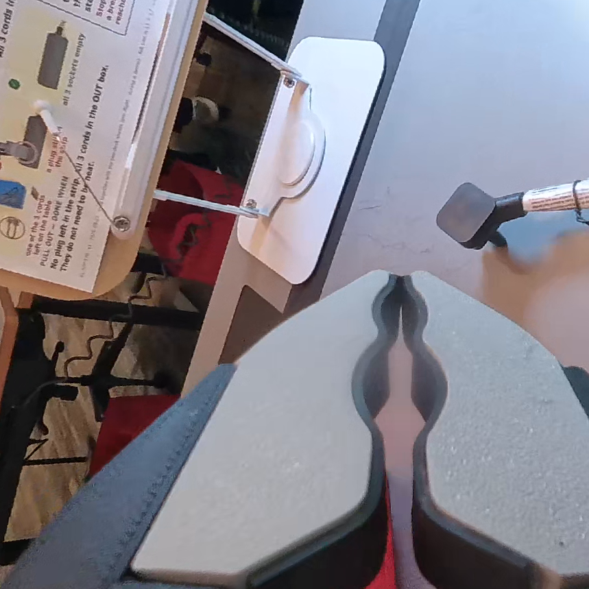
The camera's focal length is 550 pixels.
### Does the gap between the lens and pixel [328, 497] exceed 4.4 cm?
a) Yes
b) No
a

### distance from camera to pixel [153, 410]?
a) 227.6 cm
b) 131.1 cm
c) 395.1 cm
a

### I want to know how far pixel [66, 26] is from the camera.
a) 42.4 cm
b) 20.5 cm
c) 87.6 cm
a

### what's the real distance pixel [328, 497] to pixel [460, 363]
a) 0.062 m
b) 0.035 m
b

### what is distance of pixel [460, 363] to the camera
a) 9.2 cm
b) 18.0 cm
a

